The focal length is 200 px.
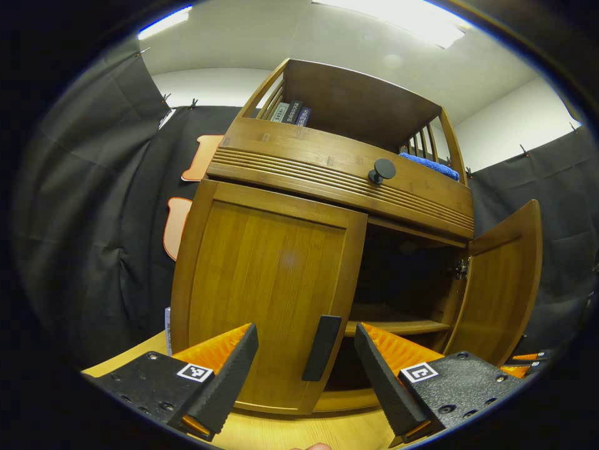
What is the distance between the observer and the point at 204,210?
272 mm

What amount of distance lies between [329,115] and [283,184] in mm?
647

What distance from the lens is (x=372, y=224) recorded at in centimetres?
31.7

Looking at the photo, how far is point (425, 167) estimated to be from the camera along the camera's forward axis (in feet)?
1.13

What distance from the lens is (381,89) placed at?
20.51 inches

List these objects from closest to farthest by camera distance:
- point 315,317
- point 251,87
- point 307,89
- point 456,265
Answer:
point 315,317
point 456,265
point 307,89
point 251,87

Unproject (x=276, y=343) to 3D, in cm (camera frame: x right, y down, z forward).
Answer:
(-3.7, 20.2, 25.1)

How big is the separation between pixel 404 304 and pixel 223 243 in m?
0.51

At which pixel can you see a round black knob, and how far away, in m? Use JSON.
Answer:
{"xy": [382, 169], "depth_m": 0.285}

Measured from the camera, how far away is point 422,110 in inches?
21.35

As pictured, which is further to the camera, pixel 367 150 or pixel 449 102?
pixel 449 102

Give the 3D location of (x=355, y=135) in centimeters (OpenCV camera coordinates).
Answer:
(25.5, -47.1, 81.8)

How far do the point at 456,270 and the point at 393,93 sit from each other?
27.20 inches

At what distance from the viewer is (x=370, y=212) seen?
30.8 cm

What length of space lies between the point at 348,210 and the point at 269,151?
17.1 cm

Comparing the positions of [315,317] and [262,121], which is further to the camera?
[262,121]

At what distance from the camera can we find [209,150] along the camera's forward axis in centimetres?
86.0

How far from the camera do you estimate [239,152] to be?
0.31 meters

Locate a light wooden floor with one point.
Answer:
(297, 431)
